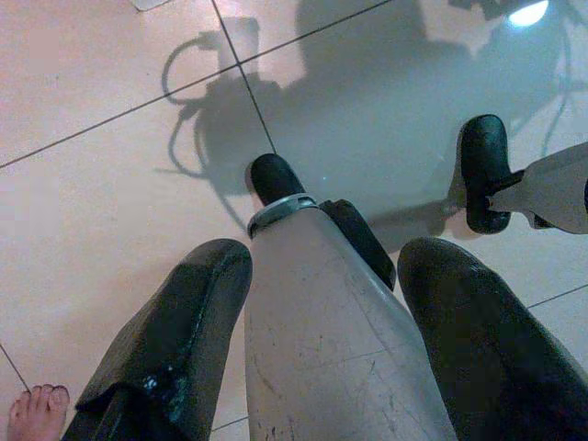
what is distance of the surface at column 60, row 81 to the camera
(Unit: millimeters) No need to be exact.
Approx. 557 mm
Find the depth of the surface at column 227, row 94. (Unit: millimeters) No need to be exact.
Approx. 568 mm
the depth at the surface at column 87, row 101? (Unit: millimeters) No need to be exact.
Approx. 564 mm
What's the extra depth of the surface at column 272, row 20 beyond the surface at column 347, row 391? (Unit: millimeters) No need to be exact.
Approx. 437 mm
In the actual world, the surface at column 331, row 22 is how far from the surface at column 60, row 81? (Unit: millimeters) No need to be exact.
Approx. 418 mm
Give me the range from the camera to the surface at column 331, row 22. (Unit: millimeters) No need to be exact.
Approx. 550 mm
How far does the camera sit from the surface at column 115, row 228? (Unit: millimeters) No need to be exact.
Approx. 612 mm
